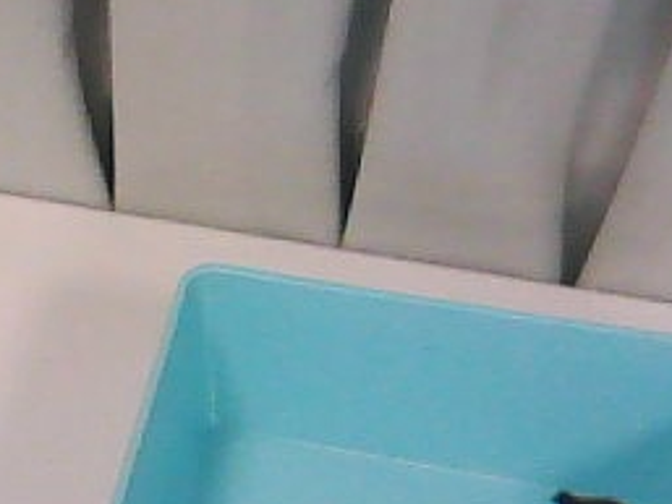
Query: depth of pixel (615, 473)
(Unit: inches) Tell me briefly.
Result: Looking through the camera, pixel (615, 473) is about 22.7 inches away.
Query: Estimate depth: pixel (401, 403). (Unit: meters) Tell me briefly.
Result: The depth of pixel (401, 403) is 0.563 meters.
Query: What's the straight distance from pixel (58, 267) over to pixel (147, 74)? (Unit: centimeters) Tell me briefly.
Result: The segment joining pixel (58, 267) and pixel (147, 74) has a length of 12.2 centimeters.
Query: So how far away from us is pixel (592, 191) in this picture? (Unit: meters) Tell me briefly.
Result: From the lens, pixel (592, 191) is about 0.661 meters away.
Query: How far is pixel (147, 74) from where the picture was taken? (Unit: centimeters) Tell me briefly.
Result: From where the picture was taken, pixel (147, 74) is about 60.2 centimeters away.
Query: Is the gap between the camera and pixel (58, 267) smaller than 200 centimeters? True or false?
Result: true
